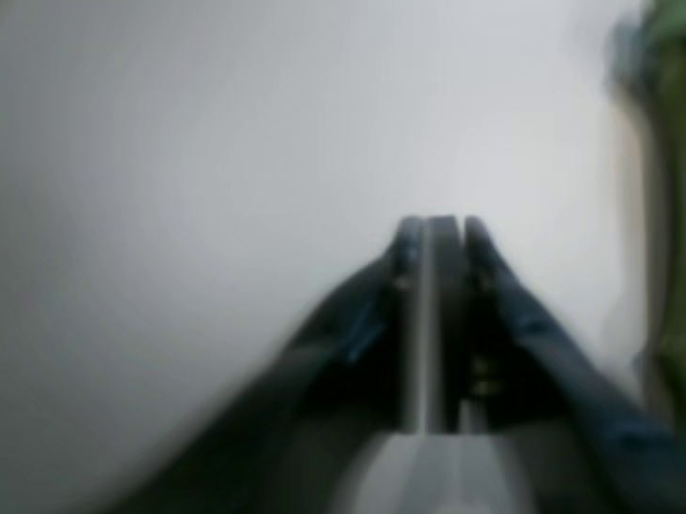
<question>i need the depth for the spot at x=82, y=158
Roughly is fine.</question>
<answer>21 centimeters</answer>
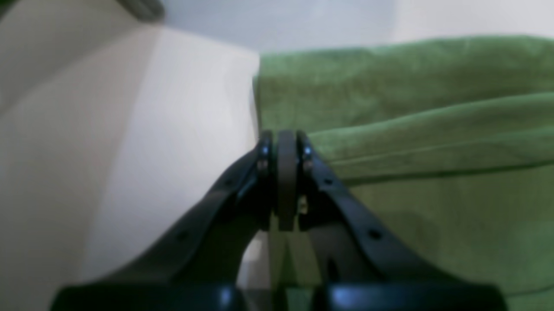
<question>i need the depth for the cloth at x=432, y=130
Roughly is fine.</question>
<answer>14 centimeters</answer>
